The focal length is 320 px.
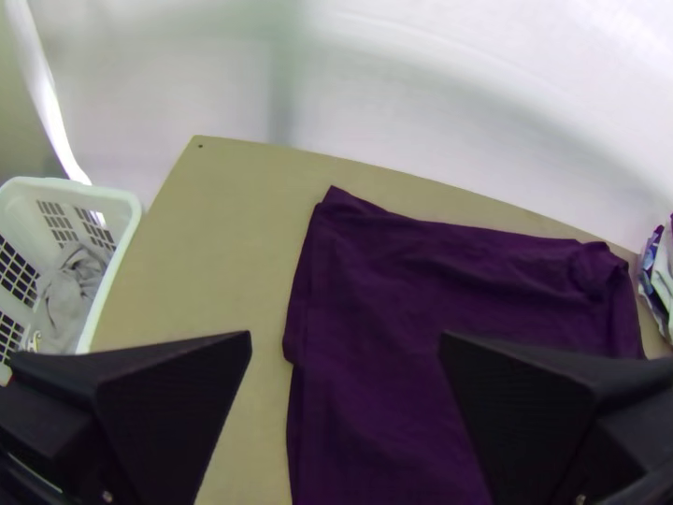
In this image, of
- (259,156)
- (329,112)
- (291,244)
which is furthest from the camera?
(329,112)

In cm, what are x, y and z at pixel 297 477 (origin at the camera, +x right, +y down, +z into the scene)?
(-3.8, 21.1, 24.9)

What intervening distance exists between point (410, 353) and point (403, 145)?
1.245ft

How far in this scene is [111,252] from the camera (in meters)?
0.494

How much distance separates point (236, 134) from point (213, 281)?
1.096 ft

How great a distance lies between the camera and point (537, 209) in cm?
62.0

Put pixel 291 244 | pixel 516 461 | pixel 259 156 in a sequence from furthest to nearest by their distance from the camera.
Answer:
pixel 259 156
pixel 291 244
pixel 516 461

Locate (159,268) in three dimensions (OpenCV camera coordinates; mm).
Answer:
(-210, 19, 342)

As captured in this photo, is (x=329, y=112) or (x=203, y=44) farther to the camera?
(x=329, y=112)

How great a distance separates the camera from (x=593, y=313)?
0.396 meters

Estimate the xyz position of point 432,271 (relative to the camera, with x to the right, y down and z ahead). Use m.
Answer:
(0.117, 0.023, 0.383)

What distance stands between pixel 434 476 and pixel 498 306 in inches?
8.97

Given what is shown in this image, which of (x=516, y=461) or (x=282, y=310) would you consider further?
(x=282, y=310)

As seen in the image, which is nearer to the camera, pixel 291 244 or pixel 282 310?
pixel 282 310

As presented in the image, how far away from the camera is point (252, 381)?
297 millimetres

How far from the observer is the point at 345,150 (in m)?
0.578

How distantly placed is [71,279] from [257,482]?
1.529ft

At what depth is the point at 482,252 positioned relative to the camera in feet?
1.327

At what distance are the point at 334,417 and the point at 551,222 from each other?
51.0 cm

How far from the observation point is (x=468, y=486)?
257 millimetres

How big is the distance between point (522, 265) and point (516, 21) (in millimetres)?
362

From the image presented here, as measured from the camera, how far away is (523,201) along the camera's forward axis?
0.608 m

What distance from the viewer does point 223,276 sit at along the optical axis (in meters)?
0.352
